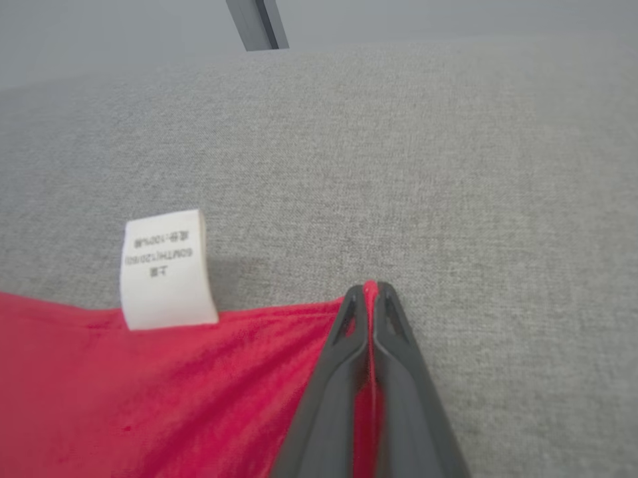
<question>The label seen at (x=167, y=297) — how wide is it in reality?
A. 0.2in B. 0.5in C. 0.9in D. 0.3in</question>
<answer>C.</answer>
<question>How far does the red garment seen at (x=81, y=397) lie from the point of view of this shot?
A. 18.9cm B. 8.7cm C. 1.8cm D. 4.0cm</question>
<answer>B.</answer>
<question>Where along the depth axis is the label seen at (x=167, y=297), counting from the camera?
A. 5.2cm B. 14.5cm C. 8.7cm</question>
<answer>C.</answer>
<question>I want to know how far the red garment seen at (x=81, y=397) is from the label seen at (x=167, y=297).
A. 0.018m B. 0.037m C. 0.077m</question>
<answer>B.</answer>
